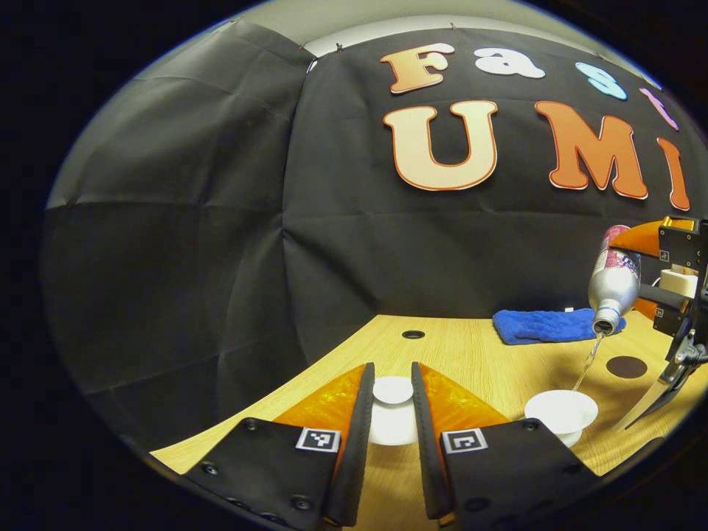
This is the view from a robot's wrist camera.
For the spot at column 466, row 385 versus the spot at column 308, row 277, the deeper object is the spot at column 308, row 277.
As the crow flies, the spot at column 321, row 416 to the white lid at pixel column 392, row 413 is 3.5 cm.
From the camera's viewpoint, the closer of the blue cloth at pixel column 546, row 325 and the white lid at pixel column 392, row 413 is the white lid.
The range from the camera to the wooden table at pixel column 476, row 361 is 36.6 cm.
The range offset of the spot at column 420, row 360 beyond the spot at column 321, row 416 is 32.2 cm.
